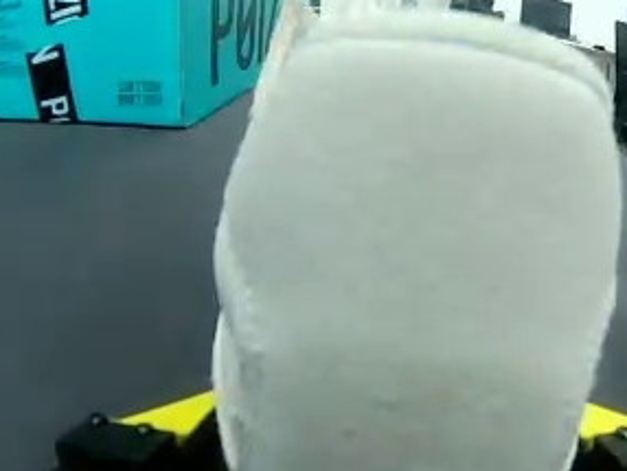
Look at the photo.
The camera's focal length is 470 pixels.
Query: In this picture, how far from the camera is the spot at (x=340, y=64)? Round it.
Result: 5 centimetres
Query: I'm trying to tell which is farther from the camera, the spot at (x=196, y=104) or the spot at (x=481, y=108).
Result: the spot at (x=196, y=104)
Query: How much distance separates the camera from the spot at (x=95, y=261)? Round it.
Result: 21 centimetres
Query: Tell me the distance from the viewpoint to the spot at (x=603, y=415). Round it.
Result: 8 centimetres
Query: How far away does the spot at (x=60, y=316) sit from the point where this was shot? Round it.
Result: 18 centimetres
